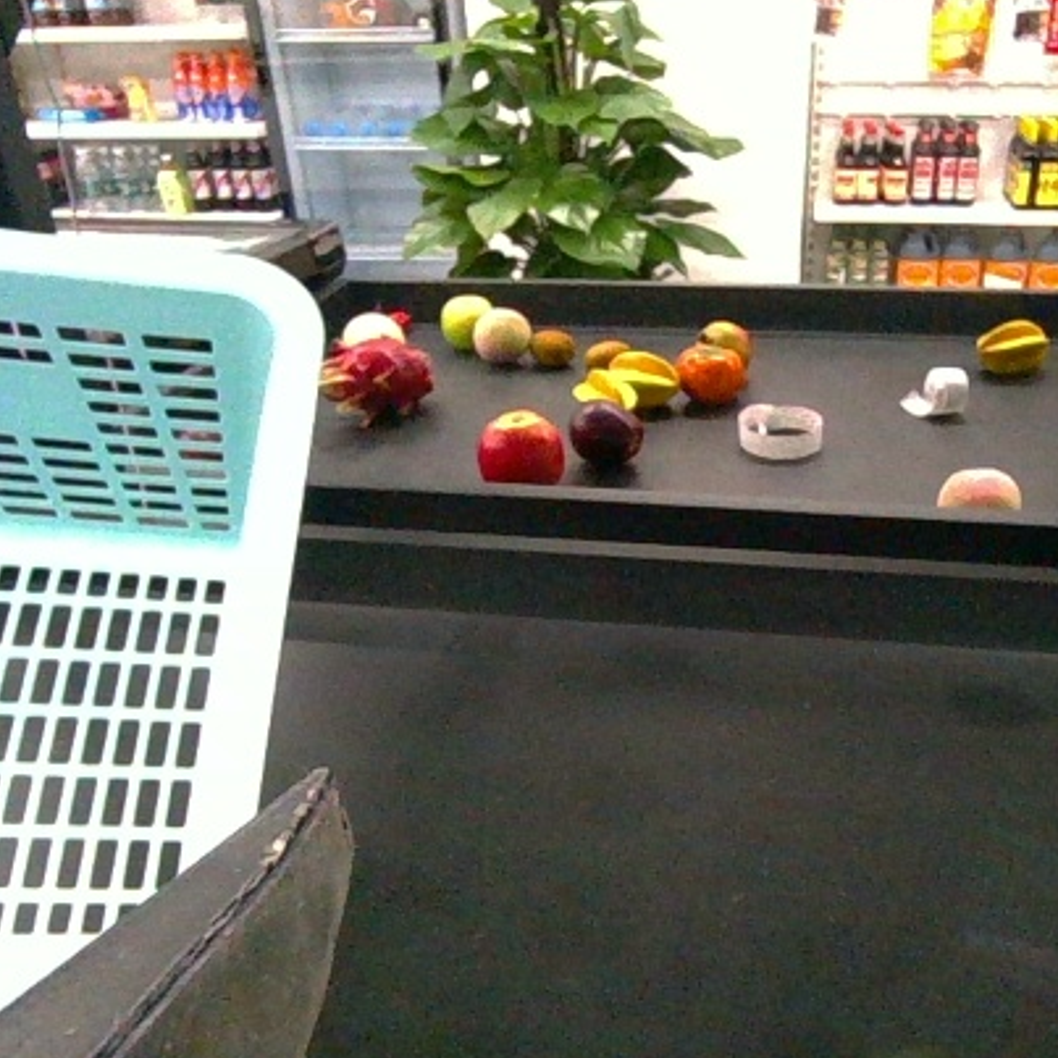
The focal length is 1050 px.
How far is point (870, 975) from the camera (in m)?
0.593
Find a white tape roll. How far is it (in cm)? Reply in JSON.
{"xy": [781, 431], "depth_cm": 120.9}
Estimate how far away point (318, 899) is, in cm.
9.1
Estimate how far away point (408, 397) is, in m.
1.273
